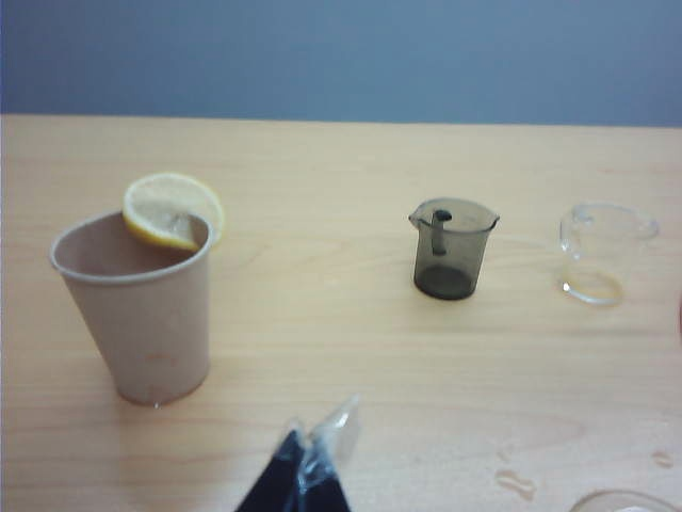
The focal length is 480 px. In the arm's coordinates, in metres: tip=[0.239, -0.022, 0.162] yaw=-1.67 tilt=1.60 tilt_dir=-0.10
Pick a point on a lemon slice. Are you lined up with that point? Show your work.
Lemon slice: pixel (160, 202)
Spot straight below the gripper: below the picture
Error right in the picture ≈ -0.100 m
Error up in the picture ≈ 0.188 m
Picture right, in the arm's axes = (cos(yaw), sin(yaw)) = (cos(-1.67), sin(-1.67)) = (-0.099, -0.995)
Picture up, in the arm's axes = (-sin(yaw), cos(yaw)) = (0.995, -0.099)
Move = error right × picture right + error up × picture up = -0.100 × (-0.099, -0.995) + 0.188 × (0.995, -0.099) = (0.197, 0.081) m
New position = tip + move = (0.239, -0.022) + (0.197, 0.081) = (0.436, 0.059) m
Length of the move = √(0.197² + 0.081²) = 0.213 m
Lined up (within 0.02 m)? 0.213 ≥ 0.02, so no
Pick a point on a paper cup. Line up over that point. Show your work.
Paper cup: pixel (139, 292)
Spot straight below the gripper: below the picture
Error right in the picture ≈ -0.090 m
Error up in the picture ≈ 0.123 m
Picture right, in the arm's axes = (cos(yaw), sin(yaw)) = (cos(-1.67), sin(-1.67)) = (-0.099, -0.995)
Picture up, in the arm's axes = (-sin(yaw), cos(yaw)) = (0.995, -0.099)
Move = error right × picture right + error up × picture up = -0.090 × (-0.099, -0.995) + 0.123 × (0.995, -0.099) = (0.131, 0.077) m
New position = tip + move = (0.239, -0.022) + (0.131, 0.077) = (0.370, 0.055) m
Length of the move = √(0.131² + 0.077²) = 0.152 m
Lined up to begin with (within 0.02 m)? 0.152 ≥ 0.02, so no
